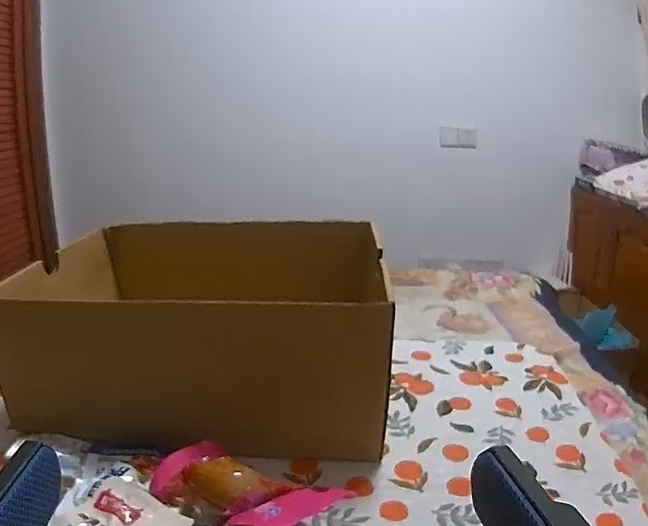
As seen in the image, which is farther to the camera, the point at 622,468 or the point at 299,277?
the point at 299,277

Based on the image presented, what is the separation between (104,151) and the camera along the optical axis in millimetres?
2186

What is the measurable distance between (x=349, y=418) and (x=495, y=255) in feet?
6.999

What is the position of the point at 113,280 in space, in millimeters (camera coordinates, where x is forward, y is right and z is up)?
(537, -240, -17)

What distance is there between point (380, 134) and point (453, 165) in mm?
357

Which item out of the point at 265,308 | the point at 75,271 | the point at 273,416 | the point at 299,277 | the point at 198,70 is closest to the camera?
the point at 265,308

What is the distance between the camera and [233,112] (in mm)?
2130

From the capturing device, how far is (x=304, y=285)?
534 millimetres

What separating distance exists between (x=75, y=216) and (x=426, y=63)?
1.822 metres

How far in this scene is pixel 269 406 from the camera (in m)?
0.321

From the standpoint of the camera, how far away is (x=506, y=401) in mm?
407

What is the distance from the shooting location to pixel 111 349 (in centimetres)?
31.1

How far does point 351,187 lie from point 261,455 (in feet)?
6.406

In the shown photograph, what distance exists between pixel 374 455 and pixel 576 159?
2.241 m

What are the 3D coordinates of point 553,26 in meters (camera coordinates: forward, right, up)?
(1.964, 1.087, 1.105)

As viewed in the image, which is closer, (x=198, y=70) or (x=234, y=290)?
(x=234, y=290)

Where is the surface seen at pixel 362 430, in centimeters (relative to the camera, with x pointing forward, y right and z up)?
(32.5, 2.7, -11.3)

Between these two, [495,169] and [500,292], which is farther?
[495,169]

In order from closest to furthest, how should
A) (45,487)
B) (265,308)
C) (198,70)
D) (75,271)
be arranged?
(45,487)
(265,308)
(75,271)
(198,70)

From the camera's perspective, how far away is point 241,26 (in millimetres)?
2019

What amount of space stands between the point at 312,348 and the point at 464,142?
203.5 centimetres

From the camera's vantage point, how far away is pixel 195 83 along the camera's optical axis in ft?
6.869

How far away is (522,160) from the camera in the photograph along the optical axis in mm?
2155
